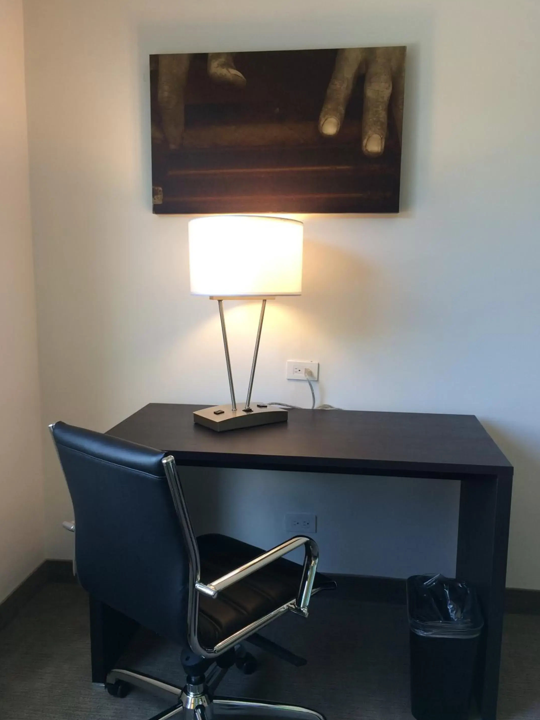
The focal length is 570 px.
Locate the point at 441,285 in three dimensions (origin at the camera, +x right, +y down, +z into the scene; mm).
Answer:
(602, -259, 1992)

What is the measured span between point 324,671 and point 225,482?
74cm

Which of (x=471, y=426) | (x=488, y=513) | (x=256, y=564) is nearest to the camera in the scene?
(x=256, y=564)

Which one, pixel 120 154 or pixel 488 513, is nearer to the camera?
pixel 488 513

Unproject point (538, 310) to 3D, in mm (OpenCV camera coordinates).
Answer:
(925, -169, 1959)

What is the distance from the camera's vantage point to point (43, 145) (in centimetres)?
208

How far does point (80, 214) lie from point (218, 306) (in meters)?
0.62

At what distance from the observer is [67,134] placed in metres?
2.07

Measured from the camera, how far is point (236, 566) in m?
1.55

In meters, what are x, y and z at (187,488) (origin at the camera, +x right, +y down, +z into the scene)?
(-0.32, 0.50, 2.21)

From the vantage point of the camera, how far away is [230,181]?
2.00 meters

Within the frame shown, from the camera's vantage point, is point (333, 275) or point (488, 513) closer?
point (488, 513)

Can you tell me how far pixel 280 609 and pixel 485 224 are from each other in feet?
4.61

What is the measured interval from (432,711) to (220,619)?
2.41ft

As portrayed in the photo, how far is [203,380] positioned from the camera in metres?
2.14

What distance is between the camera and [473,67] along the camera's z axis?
1885 mm

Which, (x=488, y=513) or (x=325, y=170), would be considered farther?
(x=325, y=170)

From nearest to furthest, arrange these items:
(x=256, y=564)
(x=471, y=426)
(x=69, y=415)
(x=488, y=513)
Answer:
(x=256, y=564)
(x=488, y=513)
(x=471, y=426)
(x=69, y=415)

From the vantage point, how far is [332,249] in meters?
2.02

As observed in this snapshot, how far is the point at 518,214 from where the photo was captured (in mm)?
1928

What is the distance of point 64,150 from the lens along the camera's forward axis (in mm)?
2074

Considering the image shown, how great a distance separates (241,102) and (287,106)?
0.16m

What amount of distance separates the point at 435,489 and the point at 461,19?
161cm
